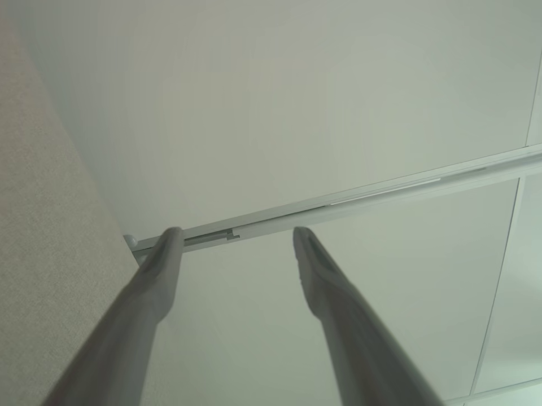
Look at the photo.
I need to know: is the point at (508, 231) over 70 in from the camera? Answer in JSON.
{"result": false}

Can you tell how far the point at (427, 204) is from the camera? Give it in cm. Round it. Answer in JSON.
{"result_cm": 75}

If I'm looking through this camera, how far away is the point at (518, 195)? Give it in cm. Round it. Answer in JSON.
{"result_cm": 77}

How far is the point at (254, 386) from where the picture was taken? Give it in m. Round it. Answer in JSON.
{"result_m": 0.98}

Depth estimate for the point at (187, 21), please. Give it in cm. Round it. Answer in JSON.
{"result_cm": 51}

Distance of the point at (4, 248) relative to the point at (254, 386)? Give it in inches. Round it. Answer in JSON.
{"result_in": 41}

